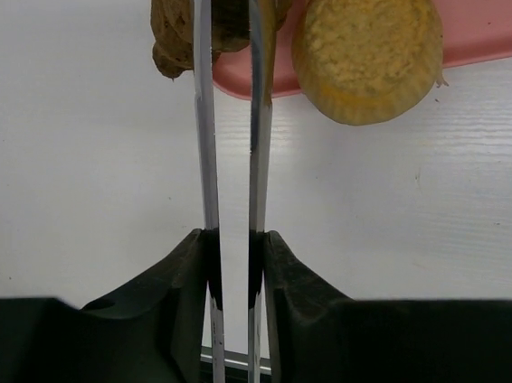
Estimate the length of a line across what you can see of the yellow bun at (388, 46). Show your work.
Actual size ≈ 6.0 cm
Edges: (292, 50), (441, 45)
Size in the image = √((441 − 292)² + (50 − 45)²) = 149 px
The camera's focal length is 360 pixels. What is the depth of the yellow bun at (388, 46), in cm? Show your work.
Distance = focal length × actual size / size in the image = 360 × 6.0 / 149 = 14.5 cm
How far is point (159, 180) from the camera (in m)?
0.26
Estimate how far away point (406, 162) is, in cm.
20.5
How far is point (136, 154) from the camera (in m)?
0.25
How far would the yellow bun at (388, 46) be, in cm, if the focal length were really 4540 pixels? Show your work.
Distance = focal length × actual size / size in the image = 4540 × 6.0 / 149 = 182.8 cm
